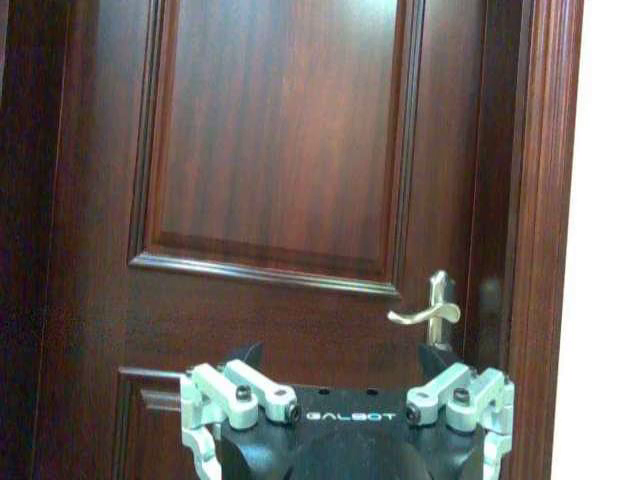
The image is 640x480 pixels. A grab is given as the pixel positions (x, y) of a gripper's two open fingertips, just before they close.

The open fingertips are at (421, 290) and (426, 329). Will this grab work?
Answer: Yes

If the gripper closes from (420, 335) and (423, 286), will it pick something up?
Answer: Yes

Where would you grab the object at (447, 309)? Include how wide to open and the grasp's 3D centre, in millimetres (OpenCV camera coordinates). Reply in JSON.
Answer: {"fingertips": [[417, 298], [417, 327]], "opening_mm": 35, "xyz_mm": [150, 85, 528]}

